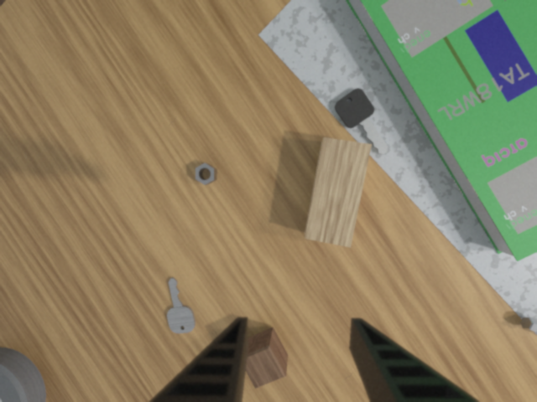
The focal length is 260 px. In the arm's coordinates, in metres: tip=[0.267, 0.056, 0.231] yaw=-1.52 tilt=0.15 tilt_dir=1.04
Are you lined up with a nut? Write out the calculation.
Nut: at (200, 175)
Spot straight below the gripper: (301, 239)
Gap right in the image ≈ -0.086 m
Gap up in the image ≈ 0.054 m
Image right, in the arm's axes = (cos(yaw), sin(yaw)) = (cos(-1.52), sin(-1.52)) = (0.051, -0.999)
Image up, in the arm's axes = (-sin(yaw), cos(yaw)) = (0.999, 0.051)
Move = gap right · image right + gap up · image up = -0.086 · (0.051, -0.999) + 0.054 · (0.999, 0.051) = (0.050, 0.089) m
Goal = tip + move = (0.267, 0.056) + (0.050, 0.089) = (0.317, 0.145) m
Distance to move = √(0.050² + 0.089²) = 0.102 m
Lined up (within 0.02 m)? 0.102 ≥ 0.02, so no
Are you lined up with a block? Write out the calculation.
Block: at (336, 191)
Spot straight below the gripper: (301, 239)
Gap right in the image ≈ 0.025 m
Gap up in the image ≈ 0.043 m
Image right, in the arm's axes = (cos(yaw), sin(yaw)) = (cos(-1.52), sin(-1.52)) = (0.051, -0.999)
Image up, in the arm's axes = (-sin(yaw), cos(yaw)) = (0.999, 0.051)
Move = gap right · image right + gap up · image up = 0.025 · (0.051, -0.999) + 0.043 · (0.999, 0.051) = (0.044, -0.023) m
Goal = tip + move = (0.267, 0.056) + (0.044, -0.023) = (0.311, 0.033) m
Distance to move = √(0.044² + (-0.023)²) = 0.050 m
Lined up (within 0.02 m)? 0.050 ≥ 0.02, so no
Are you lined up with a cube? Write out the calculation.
Cube: at (266, 358)
Spot straight below the gripper: (301, 239)
Gap right in the image ≈ -0.027 m
Gap up in the image ≈ -0.089 m
Image right, in the arm's axes = (cos(yaw), sin(yaw)) = (cos(-1.52), sin(-1.52)) = (0.051, -0.999)
Image up, in the arm's axes = (-sin(yaw), cos(yaw)) = (0.999, 0.051)
Move = gap right · image right + gap up · image up = -0.027 · (0.051, -0.999) + (-0.089) · (0.999, 0.051) = (-0.090, 0.022) m
Goal = tip + move = (0.267, 0.056) + (-0.090, 0.022) = (0.177, 0.078) m
Distance to move = √((-0.090)² + 0.022²) = 0.093 m
Lined up (within 0.02 m)? 0.093 ≥ 0.02, so no
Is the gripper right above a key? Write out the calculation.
Key: at (360, 116)
Spot straight below the gripper: (301, 239)
Gap right in the image ≈ 0.044 m
Gap up in the image ≈ 0.101 m
Image right, in the arm's axes = (cos(yaw), sin(yaw)) = (cos(-1.52), sin(-1.52)) = (0.051, -0.999)
Image up, in the arm's axes = (-sin(yaw), cos(yaw)) = (0.999, 0.051)
Move = gap right · image right + gap up · image up = 0.044 · (0.051, -0.999) + 0.101 · (0.999, 0.051) = (0.103, -0.039) m
Goal = tip + move = (0.267, 0.056) + (0.103, -0.039) = (0.370, 0.017) m
Distance to move = √(0.103² + (-0.039)²) = 0.110 m
Lined up (within 0.02 m)? 0.110 ≥ 0.02, so no
